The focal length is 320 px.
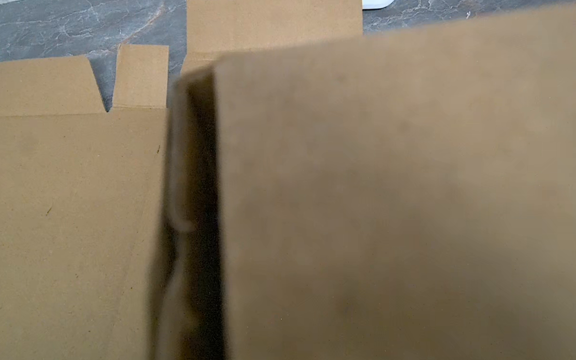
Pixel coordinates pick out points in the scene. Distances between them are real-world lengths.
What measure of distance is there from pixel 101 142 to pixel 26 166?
5.7 centimetres

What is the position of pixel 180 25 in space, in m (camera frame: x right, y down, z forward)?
(-0.106, -0.142, 0.292)

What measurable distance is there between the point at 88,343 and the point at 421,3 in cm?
35.1

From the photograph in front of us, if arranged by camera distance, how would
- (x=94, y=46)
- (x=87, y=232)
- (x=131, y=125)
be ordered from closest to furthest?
(x=87, y=232), (x=131, y=125), (x=94, y=46)

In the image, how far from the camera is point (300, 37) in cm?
26.5

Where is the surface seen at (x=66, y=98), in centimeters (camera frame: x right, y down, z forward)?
(-18.4, -6.2, 24.1)

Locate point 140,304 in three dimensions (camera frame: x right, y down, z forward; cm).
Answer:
(-8.4, 6.5, 18.1)

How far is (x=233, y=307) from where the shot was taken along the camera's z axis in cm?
7.5

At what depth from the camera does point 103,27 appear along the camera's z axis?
0.294 m

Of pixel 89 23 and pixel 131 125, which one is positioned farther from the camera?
pixel 89 23

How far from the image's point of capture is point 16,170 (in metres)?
0.220

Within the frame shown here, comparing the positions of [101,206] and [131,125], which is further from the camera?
[131,125]

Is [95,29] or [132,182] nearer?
[132,182]

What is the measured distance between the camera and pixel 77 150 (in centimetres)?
22.6

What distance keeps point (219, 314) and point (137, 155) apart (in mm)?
163

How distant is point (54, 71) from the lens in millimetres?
243

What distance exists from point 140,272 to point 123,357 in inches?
1.56

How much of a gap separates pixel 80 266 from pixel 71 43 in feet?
0.714

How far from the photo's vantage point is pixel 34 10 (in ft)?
1.024

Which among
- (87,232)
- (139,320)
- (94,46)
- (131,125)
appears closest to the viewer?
(139,320)

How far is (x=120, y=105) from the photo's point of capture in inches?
9.55

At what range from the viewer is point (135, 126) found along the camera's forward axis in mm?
236

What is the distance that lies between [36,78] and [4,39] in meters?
0.111
